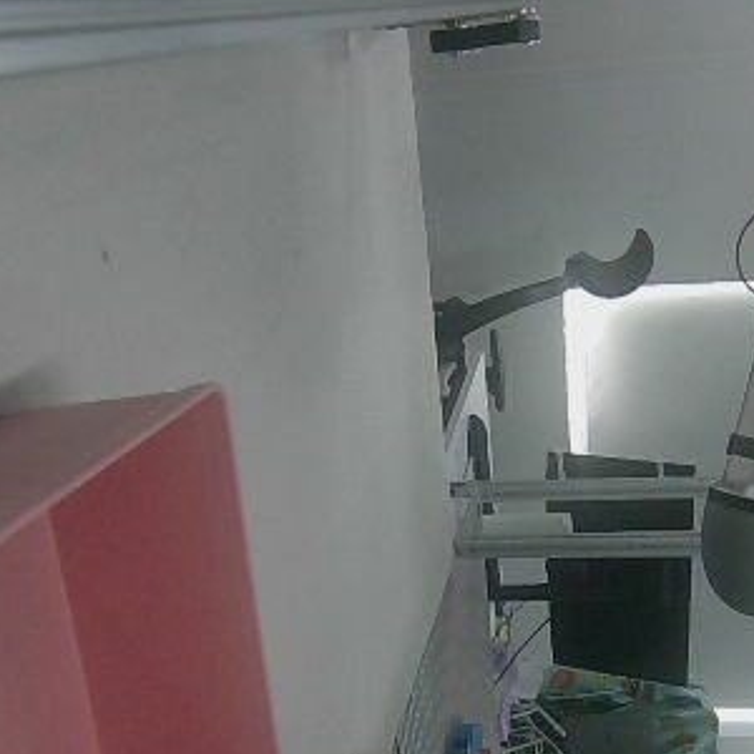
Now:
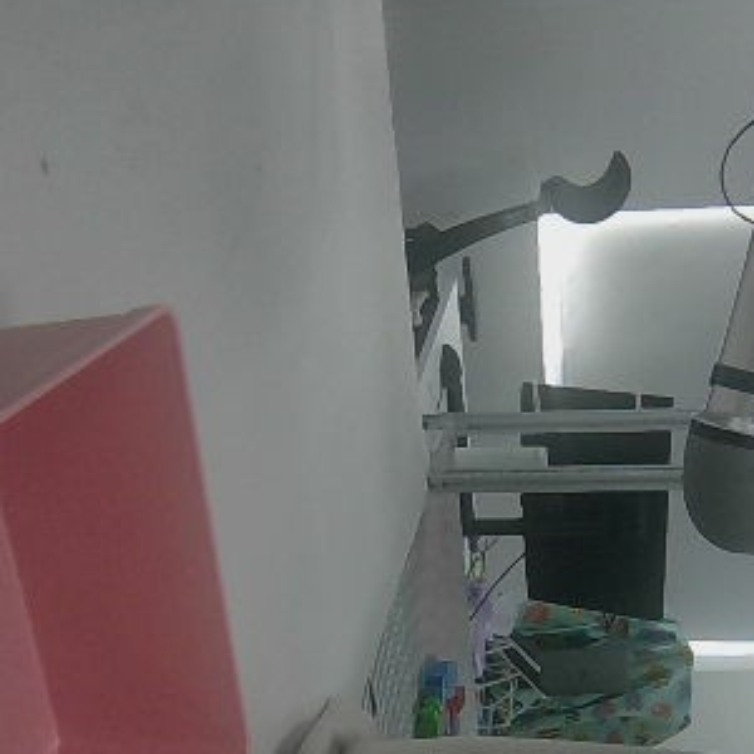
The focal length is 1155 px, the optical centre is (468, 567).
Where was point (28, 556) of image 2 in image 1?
[85, 613]
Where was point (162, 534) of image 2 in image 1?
[208, 592]
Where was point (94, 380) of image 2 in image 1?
[150, 451]
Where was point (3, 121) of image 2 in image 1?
[71, 218]
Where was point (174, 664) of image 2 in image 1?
[217, 714]
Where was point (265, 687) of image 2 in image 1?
[296, 743]
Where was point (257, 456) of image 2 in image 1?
[292, 521]
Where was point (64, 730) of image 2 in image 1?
out of view
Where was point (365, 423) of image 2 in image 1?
[394, 490]
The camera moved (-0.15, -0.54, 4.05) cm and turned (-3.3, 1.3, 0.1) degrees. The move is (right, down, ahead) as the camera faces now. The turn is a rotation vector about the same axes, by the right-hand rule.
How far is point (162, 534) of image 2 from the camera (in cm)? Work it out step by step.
In image 1: (208, 592)
Lens distortion: small
With the camera's turn undone = (208, 592) rotated by (3.3, -1.3, -0.1) degrees = (180, 526)
Parallax in x = 180 - 162 = 18 px
Pixels from centre = 180 - 468 = -288 px
Depth = (focal length · move right - pixels from centre · move ahead) / parallax = (1155 · (-0.15) - (-288) · 4.05) / 18 = (-173.25 - (-1166.4)) / 18 = 993.15 / 18 = 55.2 cm
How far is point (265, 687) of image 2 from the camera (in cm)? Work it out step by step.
In image 1: (296, 743)
Lens distortion: small
With the camera's turn undone = (296, 743) rotated by (3.3, -1.3, -0.1) degrees = (271, 676)
Parallax in y = 676 - 687 = -11 px
Pixels from centre = 676 - 567 = 109 px
Depth = (focal length · move down - pixels from centre · move ahead) / parallax = (1155 · (-0.54) - 109 · 4.05) / (-11) = (-623.7 - 441.45) / (-11) = -1065.15 / (-11) = 96.8 cm
